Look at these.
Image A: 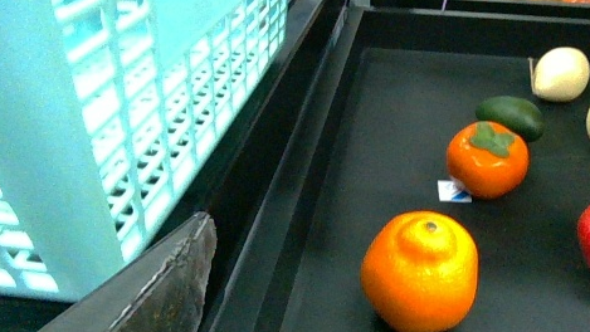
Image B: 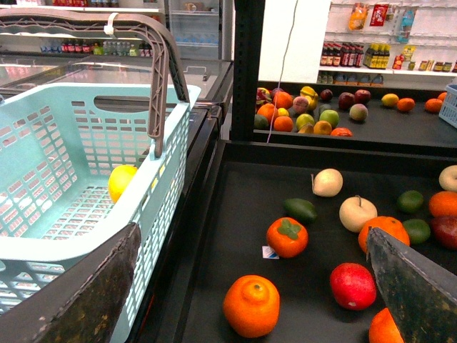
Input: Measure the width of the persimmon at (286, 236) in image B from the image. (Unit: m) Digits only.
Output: 0.085
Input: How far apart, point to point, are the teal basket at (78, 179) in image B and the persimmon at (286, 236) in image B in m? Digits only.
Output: 0.427
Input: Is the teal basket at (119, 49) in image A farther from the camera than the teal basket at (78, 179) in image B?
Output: No.
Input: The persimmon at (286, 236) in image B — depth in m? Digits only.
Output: 0.589
